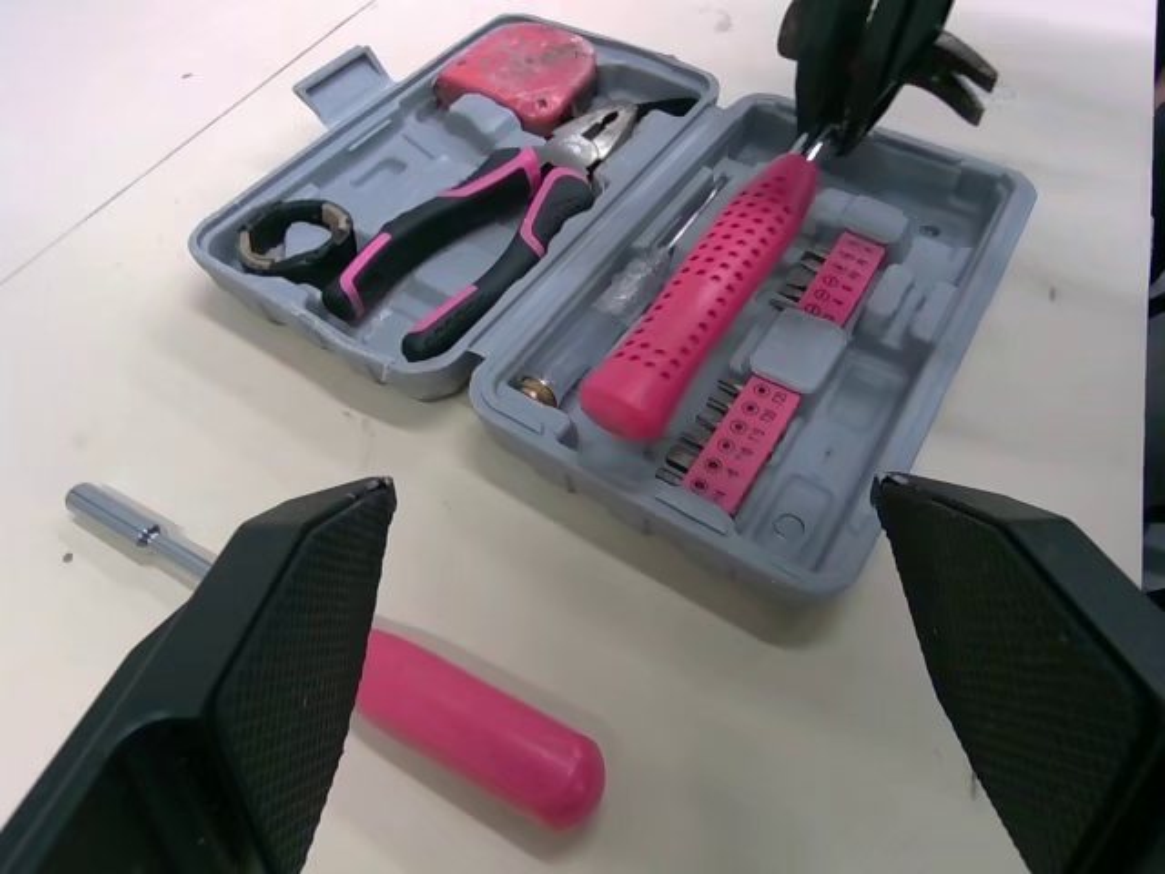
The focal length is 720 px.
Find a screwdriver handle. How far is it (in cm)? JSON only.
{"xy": [632, 392], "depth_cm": 18.9}
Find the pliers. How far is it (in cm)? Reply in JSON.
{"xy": [548, 177], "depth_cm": 27.1}
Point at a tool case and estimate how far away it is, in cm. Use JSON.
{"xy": [943, 210], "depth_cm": 27.6}
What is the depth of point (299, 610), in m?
0.07
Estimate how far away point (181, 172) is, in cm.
31.6
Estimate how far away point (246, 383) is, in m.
0.24
